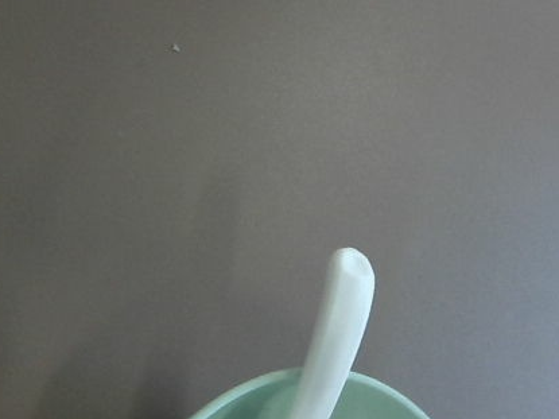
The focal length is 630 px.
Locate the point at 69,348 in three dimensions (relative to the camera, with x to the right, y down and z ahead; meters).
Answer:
(-0.083, 0.055, 0.253)

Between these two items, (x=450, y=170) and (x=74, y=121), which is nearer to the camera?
(x=74, y=121)

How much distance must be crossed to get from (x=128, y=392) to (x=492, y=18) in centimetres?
30.9

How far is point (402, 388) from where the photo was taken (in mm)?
298

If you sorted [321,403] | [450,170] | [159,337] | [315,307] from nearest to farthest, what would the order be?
[321,403] < [159,337] < [315,307] < [450,170]

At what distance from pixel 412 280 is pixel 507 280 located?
0.060 meters

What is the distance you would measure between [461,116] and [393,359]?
0.148 metres

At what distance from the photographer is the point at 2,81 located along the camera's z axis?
27.2cm

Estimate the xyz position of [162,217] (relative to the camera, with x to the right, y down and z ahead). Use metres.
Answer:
(-0.052, 0.004, 0.281)

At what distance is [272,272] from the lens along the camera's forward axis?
292 millimetres

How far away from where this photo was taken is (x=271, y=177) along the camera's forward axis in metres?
0.305

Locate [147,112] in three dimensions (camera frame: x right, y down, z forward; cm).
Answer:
(-6.1, -4.5, 29.2)

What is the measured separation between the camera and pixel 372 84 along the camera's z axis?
0.343 meters

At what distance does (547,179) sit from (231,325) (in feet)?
0.708

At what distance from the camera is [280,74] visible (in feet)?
1.062

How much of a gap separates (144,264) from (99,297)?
0.023 meters

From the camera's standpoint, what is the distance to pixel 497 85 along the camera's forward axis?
1.239 ft

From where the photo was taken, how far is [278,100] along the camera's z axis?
319 mm

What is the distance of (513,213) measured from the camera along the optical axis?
354mm

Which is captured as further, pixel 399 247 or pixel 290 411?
pixel 399 247

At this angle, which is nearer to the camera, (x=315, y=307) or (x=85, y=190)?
(x=85, y=190)

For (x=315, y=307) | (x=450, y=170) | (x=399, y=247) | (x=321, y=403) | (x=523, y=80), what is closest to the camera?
(x=321, y=403)

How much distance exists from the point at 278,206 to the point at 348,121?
0.065 meters
